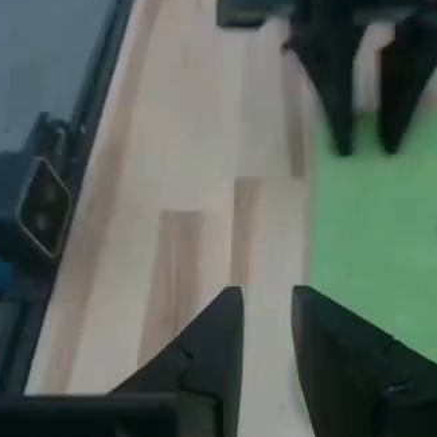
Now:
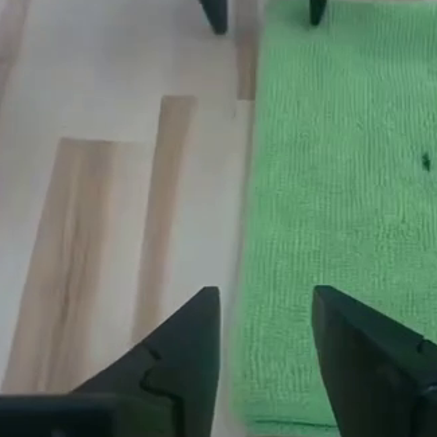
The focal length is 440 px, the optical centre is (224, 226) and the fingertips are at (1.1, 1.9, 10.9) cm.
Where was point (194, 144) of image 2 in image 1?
[262, 214]
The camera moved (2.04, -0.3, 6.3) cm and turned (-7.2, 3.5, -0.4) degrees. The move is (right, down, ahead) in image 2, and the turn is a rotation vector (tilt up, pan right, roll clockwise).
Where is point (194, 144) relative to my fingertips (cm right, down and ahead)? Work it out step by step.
Match in image 1: (262, 214)
Lens distortion: small
Without the rotation = (262, 214) rotated by (7.2, -3.5, 0.4) degrees = (236, 158)
Disparity in x = 236 - 194 = 42 px
Pixels from centre = 236 - 224 = 12 px
Depth = (focal length × move right - pixels from centre × move ahead) / disparity = (440 × 2.04 - 12 × 6.3) / 42 = (897.6 - 75.6) / 42 = 822 / 42 = 19.6 cm
Right of the camera = (x - centre x) × depth / focal length = (194 - 224) × 19.6 / 440 = -1.3 cm
Down from the camera = (y - centre y) × depth / focal length = (144 - 226) × 19.6 / 440 = -3.7 cm
From the fingertips = (right, down, depth) - fingertips = (-1.3, -3.7, 19.6) - (1.1, 1.9, 10.9) = (-2.4, -5.6, 8.7) cm
Between the fingers? no
